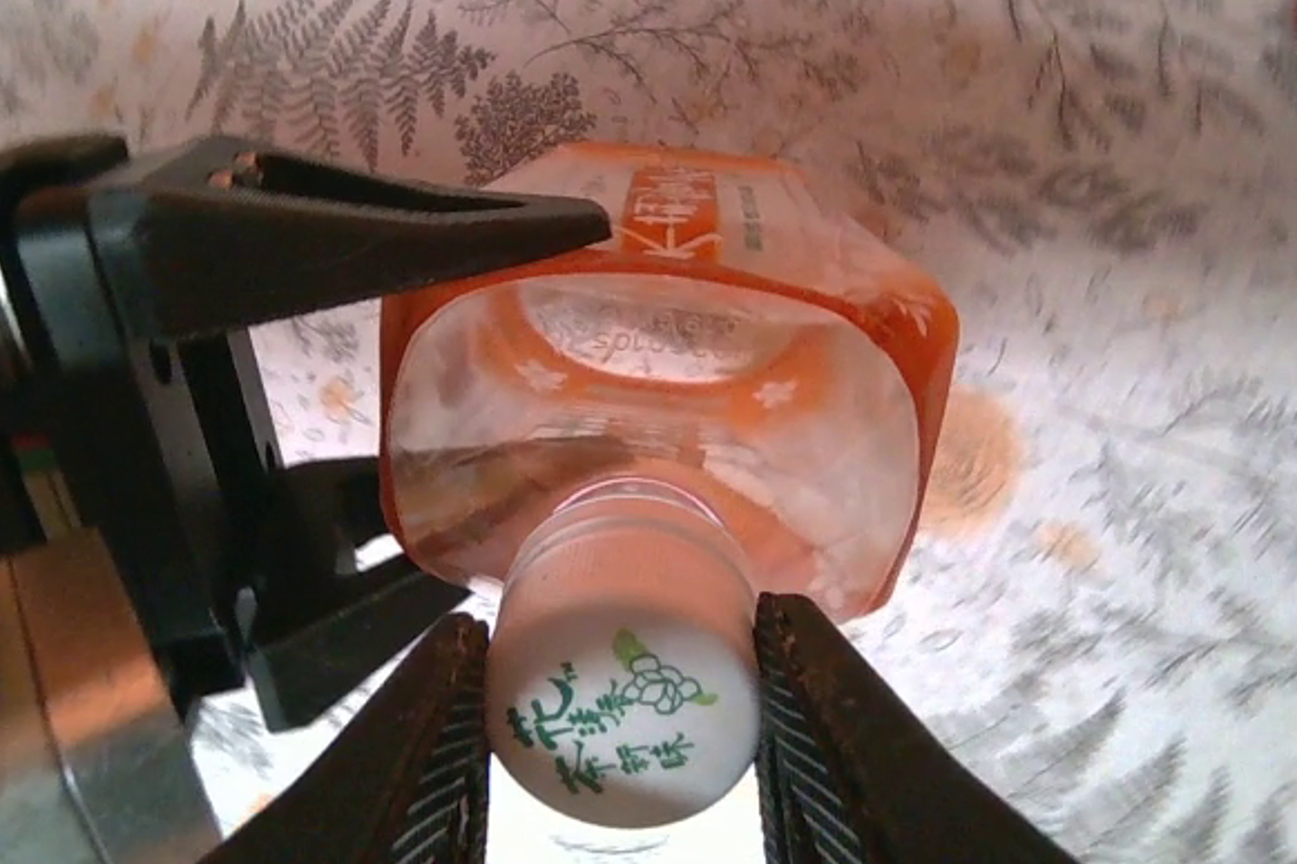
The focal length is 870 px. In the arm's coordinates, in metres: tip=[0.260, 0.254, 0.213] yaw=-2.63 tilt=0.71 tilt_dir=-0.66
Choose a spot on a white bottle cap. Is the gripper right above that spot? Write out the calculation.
White bottle cap: at (632, 717)
Going straight down, the gripper lands at: (619, 647)
Error right in the picture: about 0.003 m
Error up in the picture: about -0.006 m
Picture right, in the arm's axes = (cos(yaw), sin(yaw)) = (cos(-2.63), sin(-2.63)) = (-0.872, -0.490)
Picture up, in the arm's axes = (-sin(yaw), cos(yaw)) = (0.490, -0.872)
Move = error right * picture right + error up * picture up = 0.003 * (-0.872, -0.490) + (-0.006) * (0.490, -0.872) = (-0.006, 0.004) m
New position = tip + move = (0.260, 0.254) + (-0.006, 0.004) = (0.254, 0.258) m
Length of the move = sqrt((-0.006)^2 + 0.004^2) = 0.007 m
Lined up (within 0.02 m)? 0.007 < 0.02, so yes
